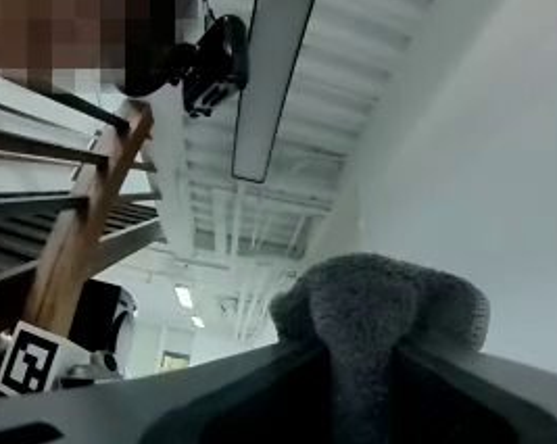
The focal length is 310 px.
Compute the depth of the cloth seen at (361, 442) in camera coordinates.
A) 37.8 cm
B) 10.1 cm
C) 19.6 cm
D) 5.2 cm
B) 10.1 cm
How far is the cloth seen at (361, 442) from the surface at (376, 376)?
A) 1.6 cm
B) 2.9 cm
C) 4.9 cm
B) 2.9 cm
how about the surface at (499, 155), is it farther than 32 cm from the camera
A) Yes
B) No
A) Yes
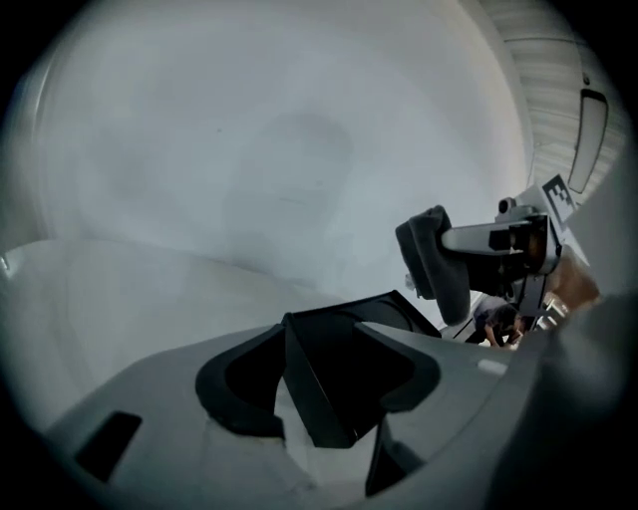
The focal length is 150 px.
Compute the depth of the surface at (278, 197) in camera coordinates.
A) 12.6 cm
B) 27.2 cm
B) 27.2 cm
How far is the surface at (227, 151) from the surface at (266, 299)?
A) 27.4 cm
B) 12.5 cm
A) 27.4 cm
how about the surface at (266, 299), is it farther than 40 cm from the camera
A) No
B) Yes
A) No
